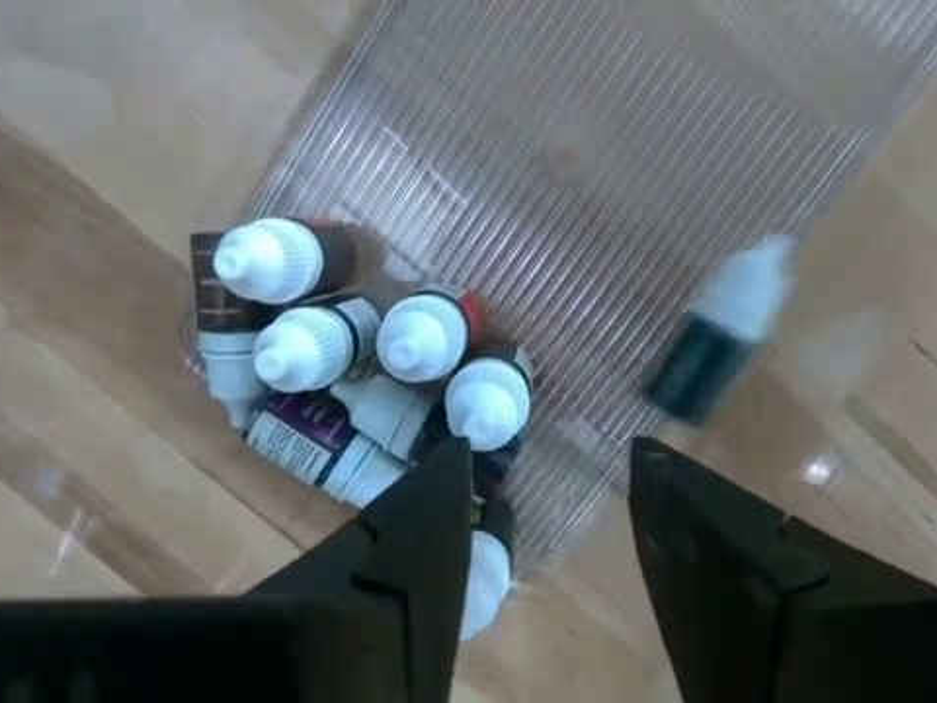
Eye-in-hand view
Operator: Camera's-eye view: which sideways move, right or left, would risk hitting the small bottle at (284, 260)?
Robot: left
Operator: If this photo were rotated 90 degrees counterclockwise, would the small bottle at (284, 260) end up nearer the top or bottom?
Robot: bottom
